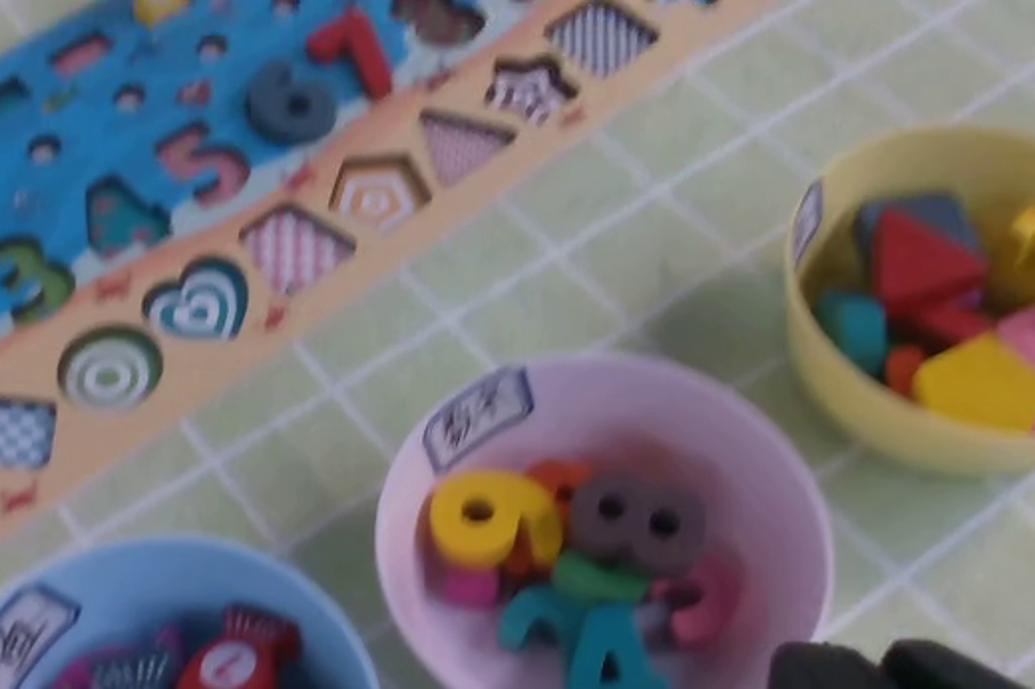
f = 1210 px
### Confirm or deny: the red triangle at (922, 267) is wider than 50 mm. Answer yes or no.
no

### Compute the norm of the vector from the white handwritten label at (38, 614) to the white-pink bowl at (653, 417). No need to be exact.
around 186 mm

